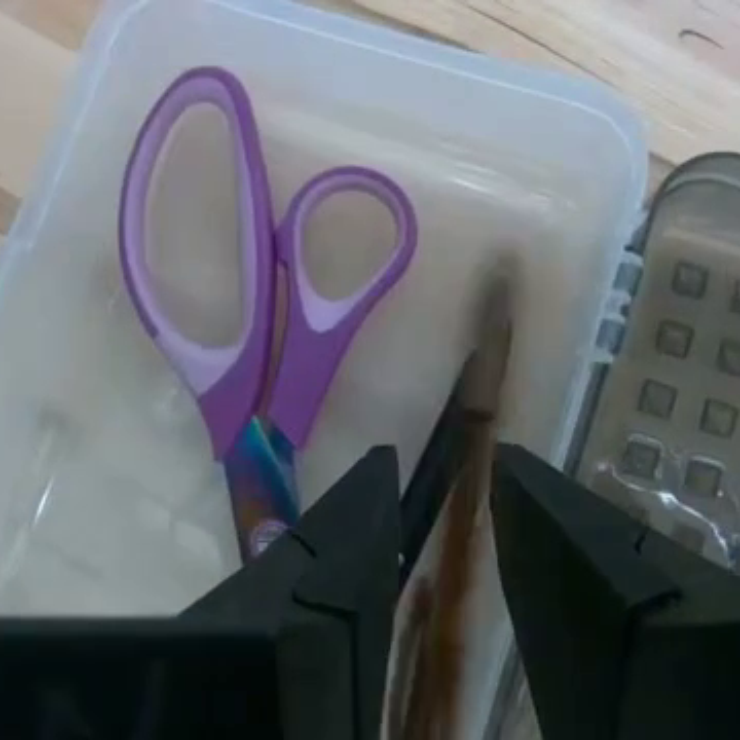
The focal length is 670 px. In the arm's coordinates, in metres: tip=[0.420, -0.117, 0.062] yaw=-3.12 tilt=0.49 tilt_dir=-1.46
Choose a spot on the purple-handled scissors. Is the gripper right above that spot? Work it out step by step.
Purple-handled scissors: pixel (260, 424)
Going straight down, the gripper lands at: (444, 473)
Error right in the image ≈ -0.047 m
Error up in the image ≈ 0.012 m
Image right, in the arm's axes = (cos(yaw), sin(yaw)) = (cos(-3.12), sin(-3.12)) = (-1.000, -0.022)
Image up, in the arm's axes = (-sin(yaw), cos(yaw)) = (0.022, -1.000)
Move = error right × image right + error up × image up = -0.047 × (-1.000, -0.022) + 0.012 × (0.022, -1.000) = (0.047, -0.011) m
Goal = tip + move = (0.420, -0.117) + (0.047, -0.011) = (0.467, -0.128) m
Length of the move = √(0.047² + (-0.011)²) = 0.048 m
Lined up (within 0.02 m)? 0.048 ≥ 0.02, so no
